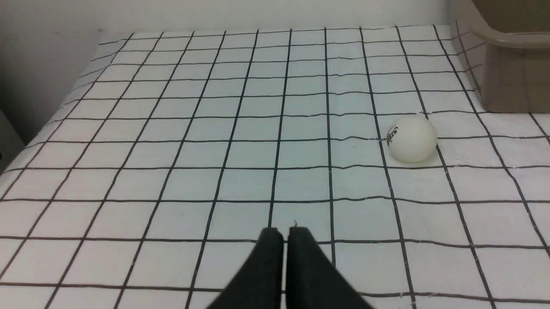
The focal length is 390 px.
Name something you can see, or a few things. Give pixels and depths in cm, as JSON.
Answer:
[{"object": "logo ball", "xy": [412, 139], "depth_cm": 31.5}, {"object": "box", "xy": [511, 73], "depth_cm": 33.6}]

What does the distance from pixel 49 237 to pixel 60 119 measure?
6.36 inches

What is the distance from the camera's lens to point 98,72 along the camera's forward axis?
48.0cm

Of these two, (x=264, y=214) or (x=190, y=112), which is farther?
(x=190, y=112)

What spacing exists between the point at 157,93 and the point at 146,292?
24.7cm

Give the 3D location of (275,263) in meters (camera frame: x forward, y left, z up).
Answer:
(0.092, 0.000, -0.025)

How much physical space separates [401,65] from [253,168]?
230 mm

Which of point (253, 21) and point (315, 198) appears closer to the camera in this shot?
point (315, 198)

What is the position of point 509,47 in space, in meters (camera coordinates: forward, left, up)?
(0.310, -0.185, 0.089)

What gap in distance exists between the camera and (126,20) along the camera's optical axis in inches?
21.43

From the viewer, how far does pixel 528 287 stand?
0.799 feet

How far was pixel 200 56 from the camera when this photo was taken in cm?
49.5

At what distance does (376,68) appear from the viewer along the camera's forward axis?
1.472 feet

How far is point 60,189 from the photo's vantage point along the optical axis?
1.112ft

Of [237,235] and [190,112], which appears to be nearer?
[237,235]

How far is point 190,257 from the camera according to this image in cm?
28.0

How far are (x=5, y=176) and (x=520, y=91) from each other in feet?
1.555

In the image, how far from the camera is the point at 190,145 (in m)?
0.370
